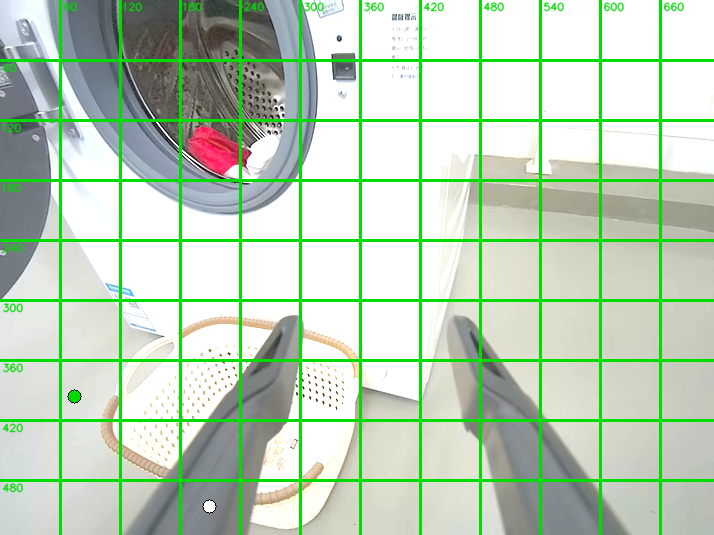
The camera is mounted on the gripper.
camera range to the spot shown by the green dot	650 mm.
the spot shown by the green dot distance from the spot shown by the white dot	799 mm.
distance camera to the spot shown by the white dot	57 mm.
